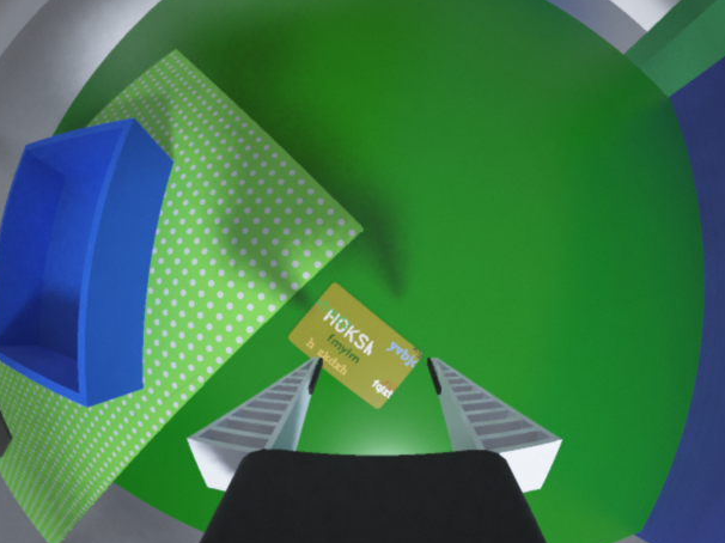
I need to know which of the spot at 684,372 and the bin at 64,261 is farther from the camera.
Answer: It would be the spot at 684,372.
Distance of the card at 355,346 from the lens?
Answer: Close to 21.2 cm.
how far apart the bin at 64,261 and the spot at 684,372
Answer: Just about 79.8 cm.
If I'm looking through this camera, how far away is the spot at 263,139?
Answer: Its depth is about 22.9 cm.
